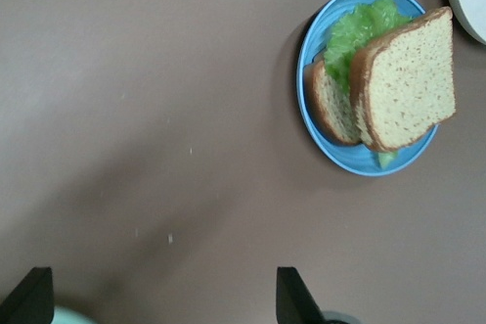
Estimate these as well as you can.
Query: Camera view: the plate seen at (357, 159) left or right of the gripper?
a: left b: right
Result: b: right
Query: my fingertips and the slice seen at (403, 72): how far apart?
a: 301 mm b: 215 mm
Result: a: 301 mm
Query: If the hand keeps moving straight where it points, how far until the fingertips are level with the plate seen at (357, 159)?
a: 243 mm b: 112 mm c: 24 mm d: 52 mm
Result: a: 243 mm
